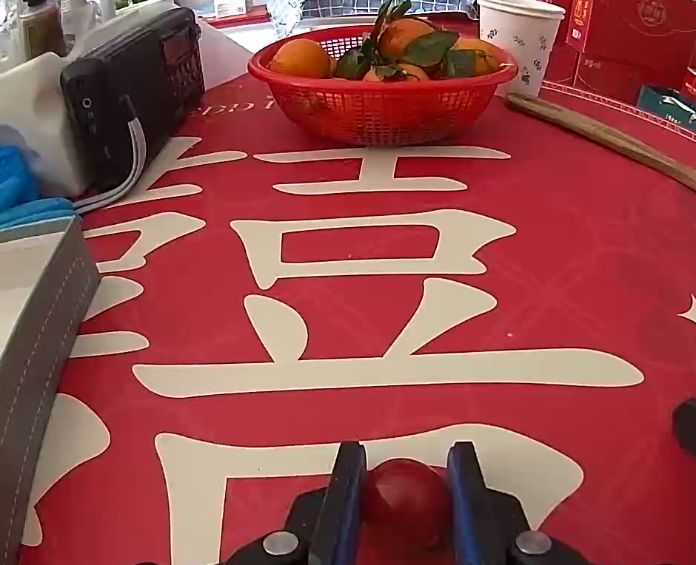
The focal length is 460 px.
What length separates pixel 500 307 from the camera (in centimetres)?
16.8

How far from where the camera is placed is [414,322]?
165mm

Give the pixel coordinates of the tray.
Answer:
(9,387)

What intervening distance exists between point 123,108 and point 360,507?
23.6cm

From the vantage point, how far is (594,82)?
1.152m

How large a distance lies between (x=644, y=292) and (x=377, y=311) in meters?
0.121

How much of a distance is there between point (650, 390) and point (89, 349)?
0.219 m

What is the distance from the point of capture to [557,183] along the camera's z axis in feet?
0.780

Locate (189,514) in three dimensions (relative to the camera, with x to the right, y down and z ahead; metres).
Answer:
(-0.049, 0.066, 0.115)

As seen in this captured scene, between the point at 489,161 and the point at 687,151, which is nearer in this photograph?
the point at 489,161

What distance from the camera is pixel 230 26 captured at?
138.7 centimetres

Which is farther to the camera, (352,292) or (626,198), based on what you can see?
(626,198)

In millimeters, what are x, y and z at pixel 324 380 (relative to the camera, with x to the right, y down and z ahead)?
(-8, 32, 148)

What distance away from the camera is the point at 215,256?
0.655 ft

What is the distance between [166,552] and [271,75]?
0.230m

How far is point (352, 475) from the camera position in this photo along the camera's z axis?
0.098m

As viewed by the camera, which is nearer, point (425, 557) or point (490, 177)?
point (425, 557)

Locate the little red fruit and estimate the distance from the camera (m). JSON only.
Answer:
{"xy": [406, 499], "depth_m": 0.099}

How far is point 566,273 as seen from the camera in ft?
0.596
